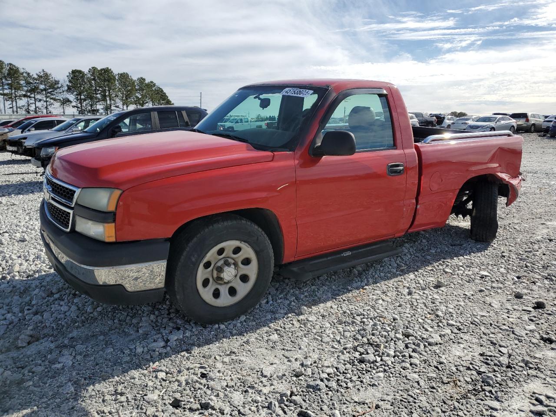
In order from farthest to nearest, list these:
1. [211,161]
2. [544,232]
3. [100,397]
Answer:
[544,232] > [211,161] > [100,397]

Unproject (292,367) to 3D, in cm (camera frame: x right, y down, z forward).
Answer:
(10, 108, 285)

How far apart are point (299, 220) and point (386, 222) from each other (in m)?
1.09

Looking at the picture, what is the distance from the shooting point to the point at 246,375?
108 inches

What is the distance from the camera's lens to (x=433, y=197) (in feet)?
14.8

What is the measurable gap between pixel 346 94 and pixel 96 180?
89.3 inches

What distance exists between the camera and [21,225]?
6.10 meters

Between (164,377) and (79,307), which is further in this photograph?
(79,307)

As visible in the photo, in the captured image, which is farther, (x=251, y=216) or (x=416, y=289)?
(x=416, y=289)

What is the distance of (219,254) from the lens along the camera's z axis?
10.5 feet

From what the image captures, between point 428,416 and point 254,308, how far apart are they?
168 cm

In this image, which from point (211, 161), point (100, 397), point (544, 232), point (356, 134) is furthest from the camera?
point (544, 232)

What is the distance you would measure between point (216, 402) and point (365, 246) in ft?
7.52

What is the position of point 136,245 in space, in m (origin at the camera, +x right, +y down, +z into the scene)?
(-0.97, 0.25, 2.86)

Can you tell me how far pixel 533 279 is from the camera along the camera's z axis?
4348mm

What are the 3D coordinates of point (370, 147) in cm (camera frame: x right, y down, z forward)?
(88, -57, 397)

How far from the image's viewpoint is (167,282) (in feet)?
10.2

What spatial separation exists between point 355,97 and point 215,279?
2113 millimetres

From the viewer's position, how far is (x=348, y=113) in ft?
12.7

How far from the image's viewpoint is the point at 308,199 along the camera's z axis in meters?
3.50

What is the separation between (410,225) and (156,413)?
3089 mm

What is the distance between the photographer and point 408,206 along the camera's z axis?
4.26 m
